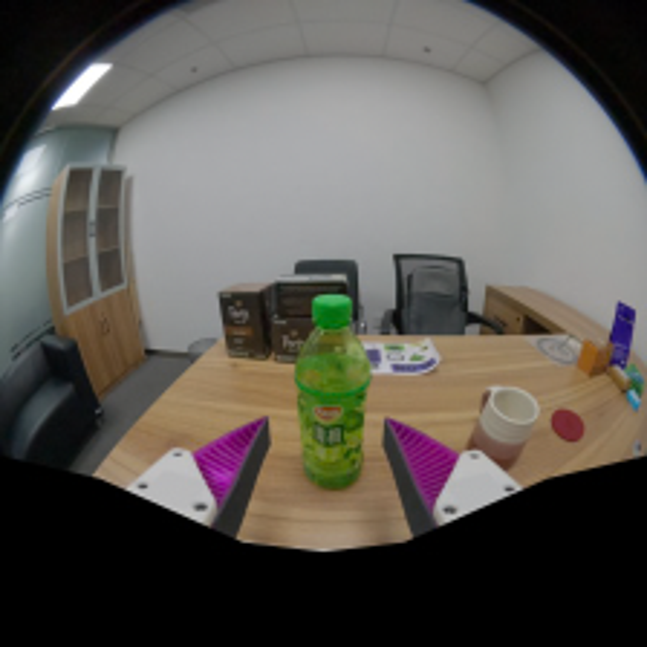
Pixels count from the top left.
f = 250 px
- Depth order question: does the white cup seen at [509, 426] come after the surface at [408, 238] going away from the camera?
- Nope.
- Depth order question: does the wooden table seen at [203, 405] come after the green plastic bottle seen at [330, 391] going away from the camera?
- Yep.
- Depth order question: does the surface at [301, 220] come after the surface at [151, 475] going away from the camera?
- Yep.
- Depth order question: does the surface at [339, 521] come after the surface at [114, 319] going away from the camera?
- Nope.
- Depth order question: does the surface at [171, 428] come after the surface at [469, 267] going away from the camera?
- Nope.
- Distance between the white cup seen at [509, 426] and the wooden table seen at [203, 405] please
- About 46 centimeters.
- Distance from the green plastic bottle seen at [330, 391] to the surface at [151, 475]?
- About 14 centimeters.
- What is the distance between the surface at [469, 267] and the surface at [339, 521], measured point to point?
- About 171 centimeters.
